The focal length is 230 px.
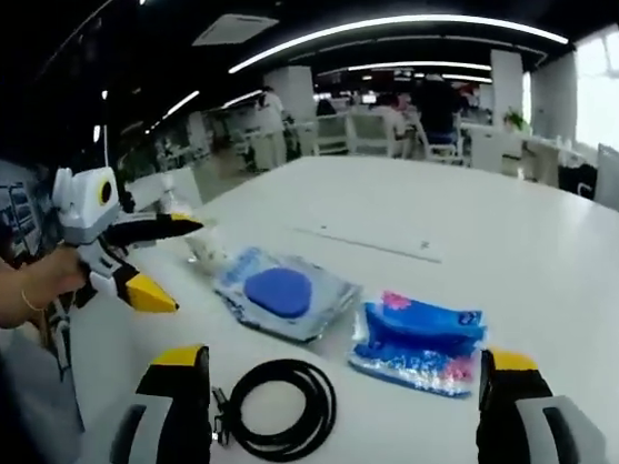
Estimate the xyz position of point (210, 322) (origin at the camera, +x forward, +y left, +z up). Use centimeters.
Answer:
(29.5, 14.4, -12.4)

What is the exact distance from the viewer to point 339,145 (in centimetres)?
277.3

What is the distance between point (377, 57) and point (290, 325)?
6027 millimetres

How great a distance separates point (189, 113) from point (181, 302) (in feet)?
19.06

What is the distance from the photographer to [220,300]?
1.089 ft

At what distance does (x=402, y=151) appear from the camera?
2.40 metres

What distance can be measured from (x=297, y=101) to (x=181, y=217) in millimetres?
5630

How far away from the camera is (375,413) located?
0.519ft

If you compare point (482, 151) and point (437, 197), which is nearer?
point (437, 197)

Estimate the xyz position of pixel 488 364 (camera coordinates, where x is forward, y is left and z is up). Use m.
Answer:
(0.065, -0.074, -0.056)

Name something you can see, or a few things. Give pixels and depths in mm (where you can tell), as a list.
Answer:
- square column (296, 102): 4990 mm
- white table (525, 244): 296 mm
- ceiling vent (233, 27)

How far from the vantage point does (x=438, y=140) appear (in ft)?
6.33

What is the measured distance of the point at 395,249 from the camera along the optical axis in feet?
1.20

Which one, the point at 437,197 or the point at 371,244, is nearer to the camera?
the point at 371,244

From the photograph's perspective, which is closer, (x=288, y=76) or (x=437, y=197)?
(x=437, y=197)

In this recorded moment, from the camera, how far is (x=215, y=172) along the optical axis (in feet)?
15.69

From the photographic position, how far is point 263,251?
0.40 metres

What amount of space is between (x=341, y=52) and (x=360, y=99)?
2.79m
